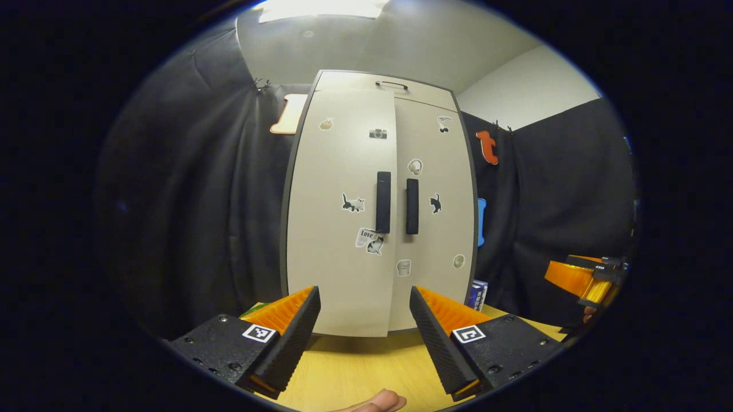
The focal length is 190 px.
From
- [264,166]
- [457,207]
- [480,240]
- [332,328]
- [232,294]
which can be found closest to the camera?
[332,328]

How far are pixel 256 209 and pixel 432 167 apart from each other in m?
0.754

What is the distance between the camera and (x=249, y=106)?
0.715 m

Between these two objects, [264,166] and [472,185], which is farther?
[264,166]

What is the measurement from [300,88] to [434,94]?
0.776 meters

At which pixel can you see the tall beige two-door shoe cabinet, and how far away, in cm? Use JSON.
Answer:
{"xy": [378, 200], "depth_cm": 40.5}

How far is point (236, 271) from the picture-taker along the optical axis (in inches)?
24.32

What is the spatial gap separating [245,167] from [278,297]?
0.733 m

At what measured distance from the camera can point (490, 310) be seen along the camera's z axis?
0.520m

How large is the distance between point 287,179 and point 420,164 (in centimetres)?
34.9

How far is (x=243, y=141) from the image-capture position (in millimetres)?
709

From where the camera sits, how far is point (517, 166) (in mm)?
974

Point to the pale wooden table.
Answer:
(366, 366)

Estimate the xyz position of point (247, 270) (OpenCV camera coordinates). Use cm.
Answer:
(-55.1, 32.3, 68.1)

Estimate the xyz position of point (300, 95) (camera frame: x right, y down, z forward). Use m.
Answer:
(-0.371, -0.729, 0.800)

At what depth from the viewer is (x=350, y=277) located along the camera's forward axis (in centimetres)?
39.2

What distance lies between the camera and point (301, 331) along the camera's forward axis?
0.281 feet

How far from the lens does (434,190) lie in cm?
46.6

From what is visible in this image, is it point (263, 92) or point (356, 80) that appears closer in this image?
point (356, 80)
